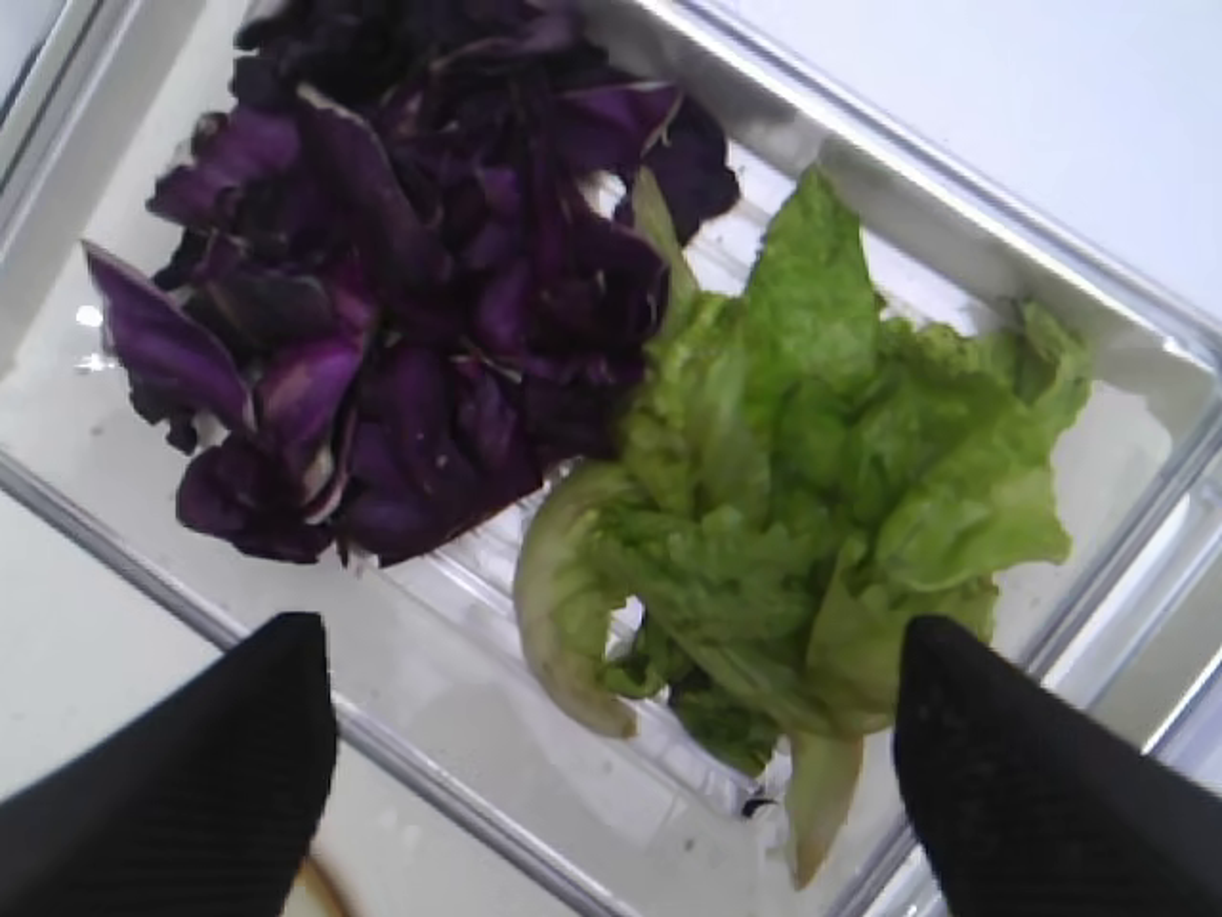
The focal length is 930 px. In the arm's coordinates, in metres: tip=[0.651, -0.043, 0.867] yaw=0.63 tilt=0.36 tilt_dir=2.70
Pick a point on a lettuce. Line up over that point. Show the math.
Lettuce: at (821, 497)
Going straight down, the gripper lands at: (666, 589)
Gap right in the image ≈ 0.029 m
Gap up in the image ≈ 0.019 m
Image right, in the arm's axes = (cos(yaw), sin(yaw)) = (cos(0.63), sin(0.63)) = (0.808, 0.589)
Image up, in the arm's axes = (-sin(yaw), cos(yaw)) = (-0.589, 0.808)
Move = gap right × image right + gap up × image up = 0.029 × (0.808, 0.589) + 0.019 × (-0.589, 0.808) = (0.012, 0.032) m
Goal = tip + move = (0.651, -0.043) + (0.012, 0.032) = (0.663, -0.011) m
Distance to move = √(0.012² + 0.032²) = 0.034 m
Lined up before moving (within 0.02 m)? 0.034 ≥ 0.02, so no
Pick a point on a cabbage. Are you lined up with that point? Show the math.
Cabbage: at (403, 325)
Going straight down, the gripper lands at: (666, 589)
Gap right in the image ≈ -0.054 m
Gap up in the image ≈ 0.050 m
Image right, in the arm's axes = (cos(yaw), sin(yaw)) = (cos(0.63), sin(0.63)) = (0.808, 0.589)
Image up, in the arm's axes = (-sin(yaw), cos(yaw)) = (-0.589, 0.808)
Move = gap right × image right + gap up × image up = -0.054 × (0.808, 0.589) + 0.050 × (-0.589, 0.808) = (-0.073, 0.009) m
Goal = tip + move = (0.651, -0.043) + (-0.073, 0.009) = (0.578, -0.034) m
Distance to move = √((-0.073)² + 0.009²) = 0.074 m
Lined up (within 0.02 m)? 0.074 ≥ 0.02, so no
